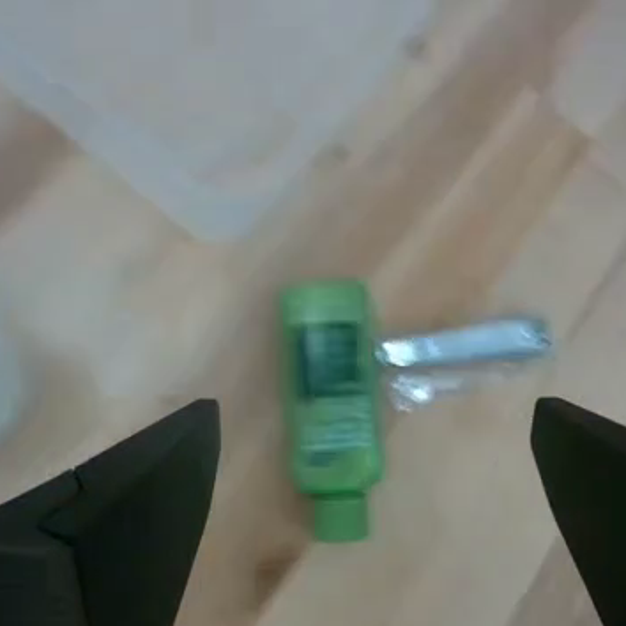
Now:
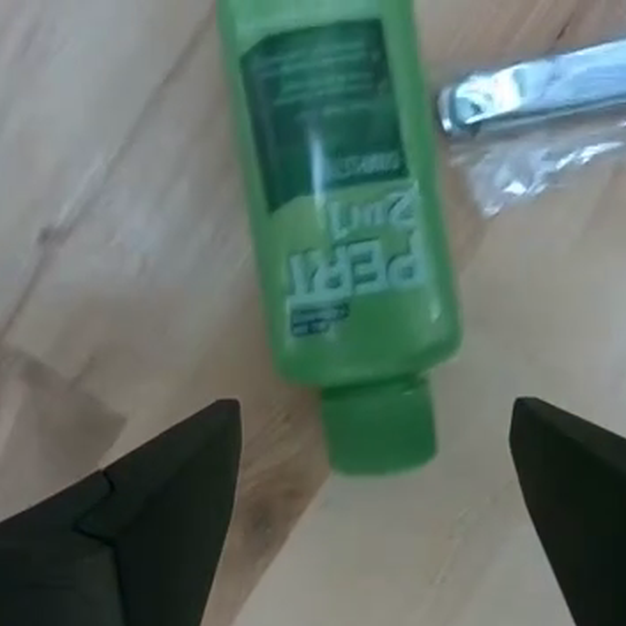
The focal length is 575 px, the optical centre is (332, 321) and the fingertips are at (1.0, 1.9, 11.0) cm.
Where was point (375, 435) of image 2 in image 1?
[341, 520]
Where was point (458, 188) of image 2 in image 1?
[386, 395]
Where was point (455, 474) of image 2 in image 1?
[382, 552]
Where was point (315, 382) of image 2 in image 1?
[313, 490]
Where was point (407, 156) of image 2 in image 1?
[365, 384]
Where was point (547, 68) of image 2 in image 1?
[431, 339]
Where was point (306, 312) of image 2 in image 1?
[316, 454]
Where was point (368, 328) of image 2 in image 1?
[342, 464]
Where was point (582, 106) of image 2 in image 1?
[449, 361]
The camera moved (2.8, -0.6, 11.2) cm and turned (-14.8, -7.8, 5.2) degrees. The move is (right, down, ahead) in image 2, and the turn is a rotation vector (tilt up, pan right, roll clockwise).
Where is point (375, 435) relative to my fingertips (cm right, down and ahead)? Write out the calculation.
In image 1: (341, 520)
Lens distortion: small
With the camera's turn undone = (341, 520) rotated by (14.8, 7.8, -5.2) degrees = (429, 361)
Disparity in y = 361 - 435 = -74 px
Pixels from centre = 361 - 321 = 40 px
Depth = (focal length * move down - pixels from centre * move ahead) / disparity = (575 * (-0.6) - 40 * 11.2) / (-74) = (-345 - 448) / (-74) = -793 / (-74) = 10.7 cm
Right of the camera = (x - centre x) * depth / focal length = (375 - 332) * 10.7 / 575 = 0.8 cm
Down from the camera = (y - centre y) * depth / focal length = (435 - 321) * 10.7 / 575 = 2.1 cm
Offset = (right, down, depth) - fingertips = (0.8, 2.1, 10.7) - (1.0, 1.9, 11.0) = (-0.2, 0.2, -0.3) cm
Would closing now pinch that exact spot? yes
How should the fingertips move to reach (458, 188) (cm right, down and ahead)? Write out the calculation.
In image 1: (386, 395)
Lens distortion: small
With the camera's turn undone = (386, 395) rotated by (14.8, 7.8, -5.2) degrees = (467, 237)
Disparity in y = 237 - 188 = 49 px
Pixels from centre = 237 - 321 = -84 px
Depth = (focal length * move down - pixels from centre * move ahead) / disparity = (575 * (-0.6) - (-84) * 11.2) / 49 = (-345 - (-940.8)) / 49 = 595.8 / 49 = 12.2 cm
Right of the camera = (x - centre x) * depth / focal length = (458 - 332) * 12.2 / 575 = 2.7 cm
Down from the camera = (y - centre y) * depth / focal length = (188 - 321) * 12.2 / 575 = -2.8 cm
Offset = (right, down, depth) - fingertips = (2.7, -2.8, 12.2) - (1.0, 1.9, 11.0) = (1.7, -4.7, 1.2) cm
Would closing now pinch that exact spot? no
